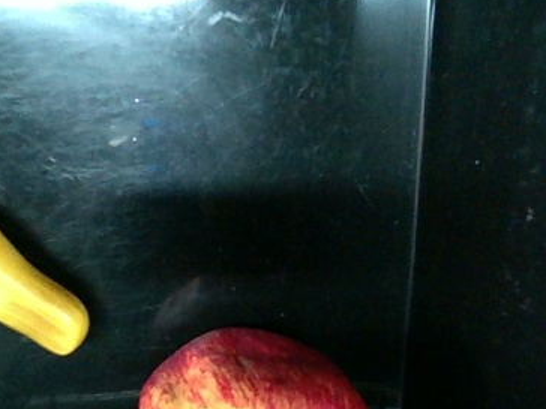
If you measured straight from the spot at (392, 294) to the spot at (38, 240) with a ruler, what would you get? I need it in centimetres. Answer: The distance is about 12.1 centimetres.
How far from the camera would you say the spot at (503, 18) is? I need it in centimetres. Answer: The depth is 15.5 centimetres.
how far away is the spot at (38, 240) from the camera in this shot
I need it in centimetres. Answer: About 18.2 centimetres from the camera.
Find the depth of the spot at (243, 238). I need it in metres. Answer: Approximately 0.193 metres.
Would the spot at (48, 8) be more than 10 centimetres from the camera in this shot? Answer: yes
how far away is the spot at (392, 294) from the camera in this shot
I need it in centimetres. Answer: I'd say 20.6 centimetres.
